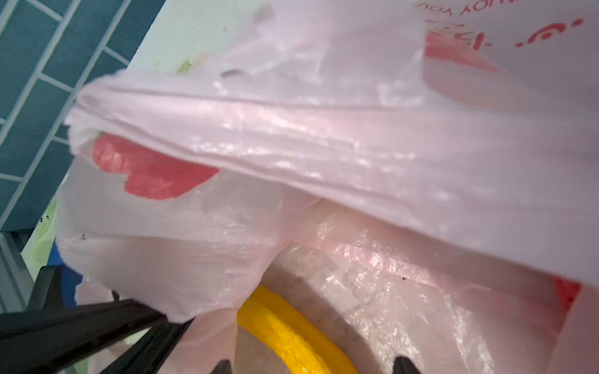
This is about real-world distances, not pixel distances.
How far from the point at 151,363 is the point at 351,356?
12.0 cm

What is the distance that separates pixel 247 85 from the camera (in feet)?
0.214

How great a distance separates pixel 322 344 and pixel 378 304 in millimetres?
43

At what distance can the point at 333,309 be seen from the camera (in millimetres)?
200

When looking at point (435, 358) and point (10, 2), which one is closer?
point (435, 358)

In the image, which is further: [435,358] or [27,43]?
[27,43]

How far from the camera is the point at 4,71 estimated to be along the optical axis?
33.5 centimetres

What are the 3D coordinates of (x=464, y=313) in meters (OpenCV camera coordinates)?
(0.096, 0.069, 0.168)

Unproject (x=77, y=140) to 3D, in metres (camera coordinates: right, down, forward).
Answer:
(-0.069, -0.013, 0.096)

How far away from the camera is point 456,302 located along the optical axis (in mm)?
171

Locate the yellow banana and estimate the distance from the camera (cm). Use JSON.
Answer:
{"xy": [319, 371], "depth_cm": 16.6}

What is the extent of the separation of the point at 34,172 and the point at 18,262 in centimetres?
10.6

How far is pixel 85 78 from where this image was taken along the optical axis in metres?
0.389

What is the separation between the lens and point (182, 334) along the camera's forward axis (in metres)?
0.134

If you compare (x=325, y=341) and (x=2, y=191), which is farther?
(x=2, y=191)

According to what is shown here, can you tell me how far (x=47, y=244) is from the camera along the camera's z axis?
369 mm

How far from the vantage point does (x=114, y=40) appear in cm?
39.2

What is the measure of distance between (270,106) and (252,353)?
0.666 feet
